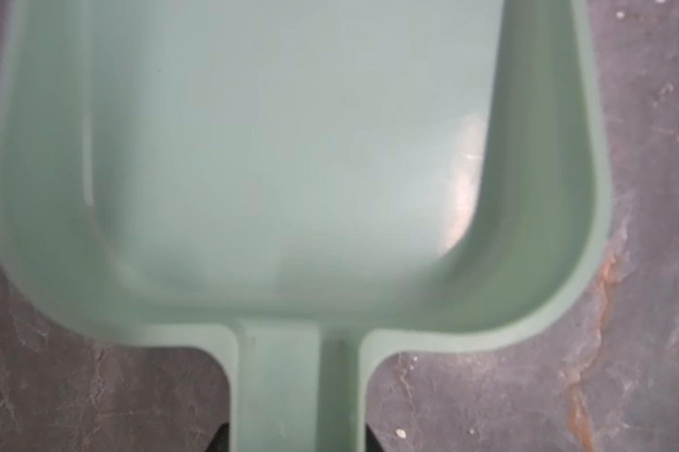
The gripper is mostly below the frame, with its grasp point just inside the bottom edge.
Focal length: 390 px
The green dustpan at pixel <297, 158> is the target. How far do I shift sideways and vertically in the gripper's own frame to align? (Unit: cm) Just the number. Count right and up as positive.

0.2, 4.8

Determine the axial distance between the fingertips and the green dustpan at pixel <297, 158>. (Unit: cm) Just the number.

5.8

